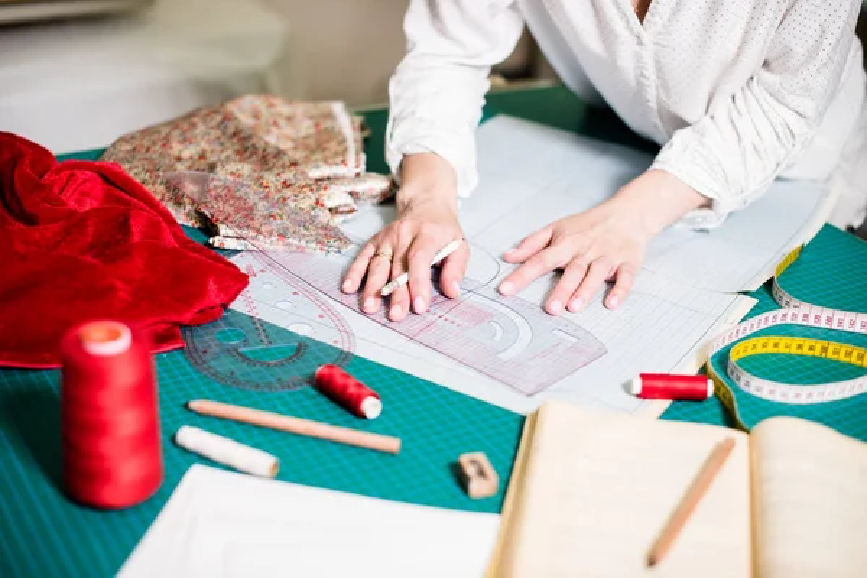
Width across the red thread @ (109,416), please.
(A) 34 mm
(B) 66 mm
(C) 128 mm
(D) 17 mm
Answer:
B
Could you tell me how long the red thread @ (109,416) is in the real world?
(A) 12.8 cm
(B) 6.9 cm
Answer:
A
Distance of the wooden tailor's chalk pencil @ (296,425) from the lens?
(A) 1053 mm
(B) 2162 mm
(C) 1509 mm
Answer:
A
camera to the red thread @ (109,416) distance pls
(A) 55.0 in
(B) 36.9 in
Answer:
B
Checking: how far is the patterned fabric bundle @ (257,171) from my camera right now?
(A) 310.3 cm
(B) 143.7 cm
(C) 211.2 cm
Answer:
B
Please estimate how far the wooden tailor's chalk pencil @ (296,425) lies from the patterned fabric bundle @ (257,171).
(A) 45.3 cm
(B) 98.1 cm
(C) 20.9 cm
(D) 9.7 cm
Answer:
A
